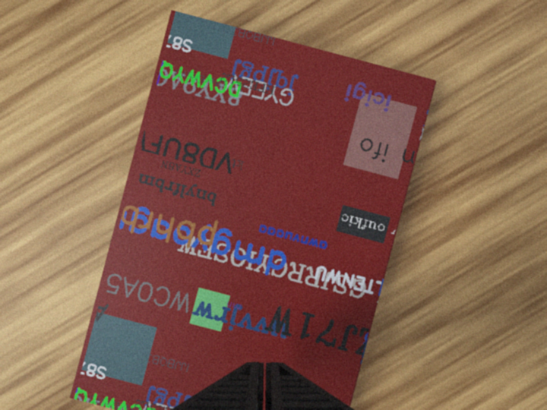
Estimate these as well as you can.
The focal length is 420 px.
From the camera, how far is the book near (251, 217)? [millimeters]
197
the depth at the point at (257, 38)? [millimeters]
197
Does the gap between the lens and the point at (162, 228) exceed 95mm? Answer yes or no.
Yes
Let me know the depth of the point at (96, 254). [millimeters]
216
Camera distance of the point at (327, 149)? [millimeters]
197
Quick one: depth of the point at (475, 381)? [millimeters]
217
What's the camera depth reading for the point at (393, 309)? [millimeters]
217
